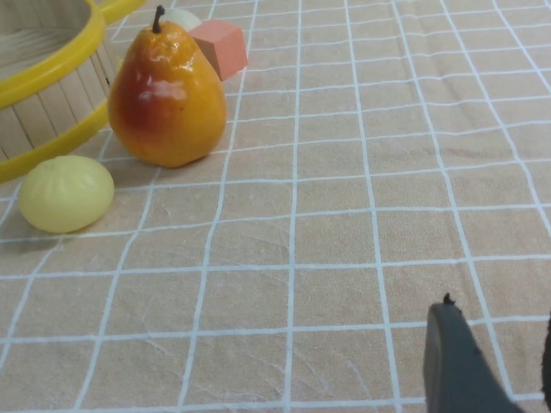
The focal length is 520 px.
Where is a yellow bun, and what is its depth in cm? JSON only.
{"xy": [66, 192], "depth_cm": 30.9}
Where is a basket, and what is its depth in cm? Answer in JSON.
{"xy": [6, 120], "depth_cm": 35.3}
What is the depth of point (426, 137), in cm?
36.0
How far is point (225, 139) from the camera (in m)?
0.384
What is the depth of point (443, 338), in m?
0.096
